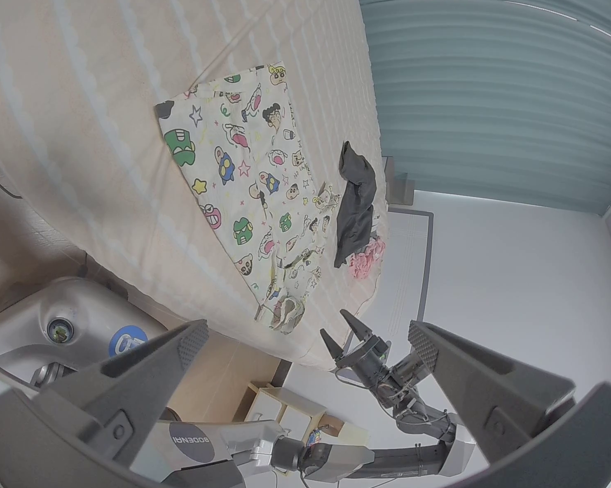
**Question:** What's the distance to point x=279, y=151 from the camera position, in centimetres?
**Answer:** 43.0 centimetres

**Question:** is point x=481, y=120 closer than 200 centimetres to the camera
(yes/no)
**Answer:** yes

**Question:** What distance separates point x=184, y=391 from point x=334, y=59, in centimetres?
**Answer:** 149.0 centimetres

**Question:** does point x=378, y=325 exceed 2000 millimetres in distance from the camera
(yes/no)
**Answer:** no

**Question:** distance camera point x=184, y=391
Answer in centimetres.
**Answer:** 80.2 centimetres

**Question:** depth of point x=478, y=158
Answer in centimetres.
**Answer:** 139.1 centimetres

